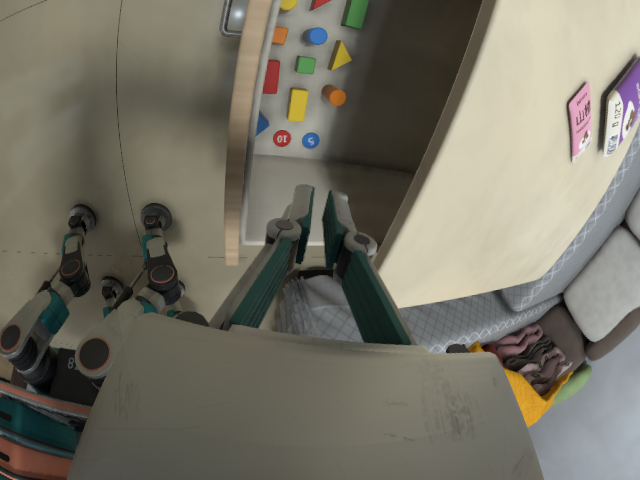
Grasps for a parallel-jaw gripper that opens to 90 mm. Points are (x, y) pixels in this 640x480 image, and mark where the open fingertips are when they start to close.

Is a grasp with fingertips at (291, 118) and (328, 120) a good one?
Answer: No

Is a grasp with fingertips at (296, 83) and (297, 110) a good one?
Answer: No

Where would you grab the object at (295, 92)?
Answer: [[281, 101], [309, 104]]

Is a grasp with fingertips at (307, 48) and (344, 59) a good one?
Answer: No

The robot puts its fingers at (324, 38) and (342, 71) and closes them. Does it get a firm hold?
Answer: No

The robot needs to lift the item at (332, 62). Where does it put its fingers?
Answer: [[328, 73], [340, 37]]

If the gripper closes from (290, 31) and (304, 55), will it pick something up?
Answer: No

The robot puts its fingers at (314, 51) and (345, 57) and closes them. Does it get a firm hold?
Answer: No

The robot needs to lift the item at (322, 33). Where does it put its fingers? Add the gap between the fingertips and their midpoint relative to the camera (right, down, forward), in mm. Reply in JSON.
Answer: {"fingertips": [[312, 22], [314, 50]], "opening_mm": 49, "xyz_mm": [-11, -328, 334]}

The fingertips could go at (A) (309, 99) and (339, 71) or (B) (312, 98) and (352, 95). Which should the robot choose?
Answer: B

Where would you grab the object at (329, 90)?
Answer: [[324, 105], [341, 83]]

